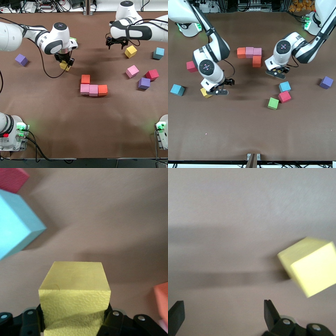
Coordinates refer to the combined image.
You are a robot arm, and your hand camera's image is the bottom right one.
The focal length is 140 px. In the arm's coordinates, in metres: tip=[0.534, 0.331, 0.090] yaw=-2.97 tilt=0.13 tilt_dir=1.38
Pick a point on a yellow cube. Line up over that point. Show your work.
Yellow cube: pixel (311, 266)
Spot straight below the gripper: (229, 272)
Gap right in the image ≈ 0.116 m
Gap up in the image ≈ 0.034 m
Image right, in the arm's axes = (cos(yaw), sin(yaw)) = (cos(-2.97), sin(-2.97)) = (-0.985, -0.171)
Image up, in the arm's axes = (-sin(yaw), cos(yaw)) = (0.171, -0.985)
Move = gap right × image right + gap up × image up = 0.116 × (-0.985, -0.171) + 0.034 × (0.171, -0.985) = (-0.108, -0.053) m
New position = tip + move = (0.534, 0.331) + (-0.108, -0.053) = (0.426, 0.278) m
Distance to move = √((-0.108)² + (-0.053)²) = 0.120 m
Lined up already (within 0.02 m)? 0.120 ≥ 0.02, so no
